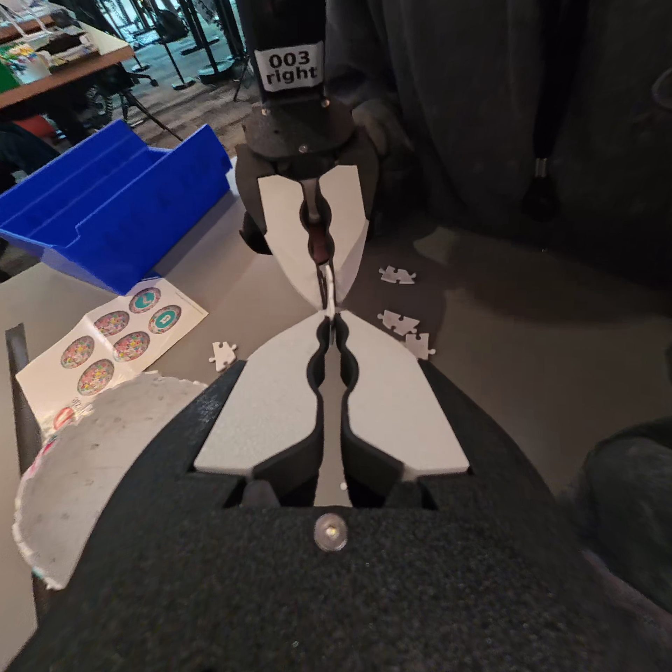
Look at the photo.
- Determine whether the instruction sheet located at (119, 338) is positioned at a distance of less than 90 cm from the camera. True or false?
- True
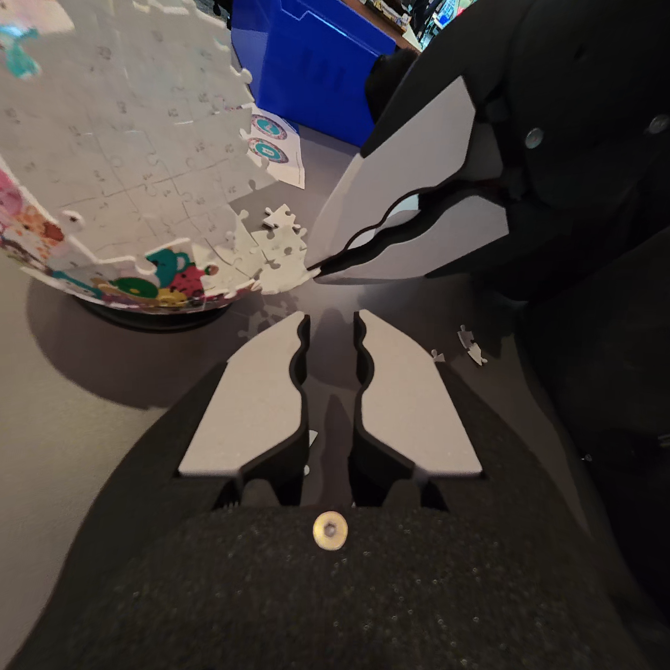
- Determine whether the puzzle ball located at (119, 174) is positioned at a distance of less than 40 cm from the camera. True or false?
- True
